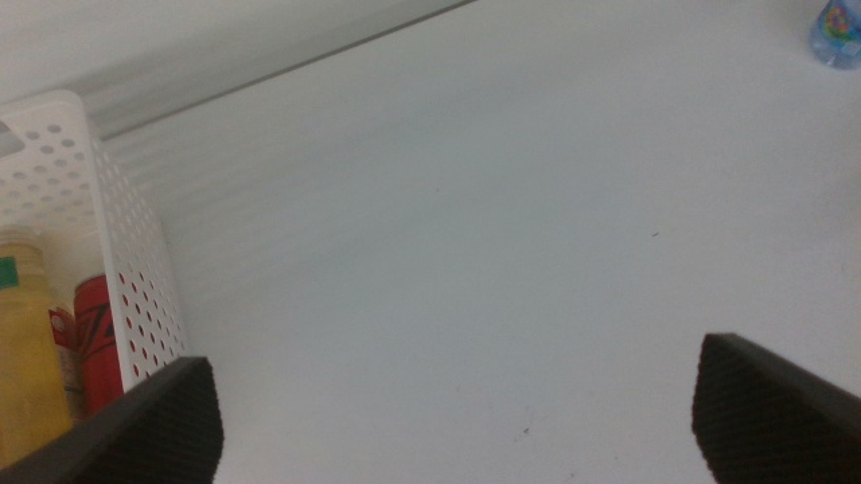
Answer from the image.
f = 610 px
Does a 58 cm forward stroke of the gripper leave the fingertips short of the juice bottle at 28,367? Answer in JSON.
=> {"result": false}
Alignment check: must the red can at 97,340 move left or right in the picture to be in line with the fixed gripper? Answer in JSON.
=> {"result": "right"}
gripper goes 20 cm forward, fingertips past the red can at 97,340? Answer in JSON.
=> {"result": false}
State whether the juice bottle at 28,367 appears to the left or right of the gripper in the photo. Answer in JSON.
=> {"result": "left"}
